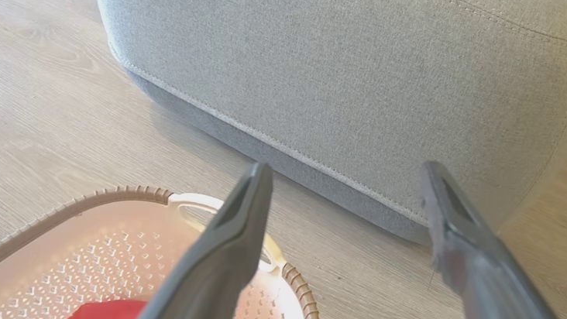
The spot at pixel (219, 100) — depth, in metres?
0.46 m

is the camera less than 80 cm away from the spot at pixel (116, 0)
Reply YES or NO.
YES

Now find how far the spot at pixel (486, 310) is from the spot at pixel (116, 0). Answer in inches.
20 in

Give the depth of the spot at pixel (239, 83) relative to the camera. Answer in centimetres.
43 cm

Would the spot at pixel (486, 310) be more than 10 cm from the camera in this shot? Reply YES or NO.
NO

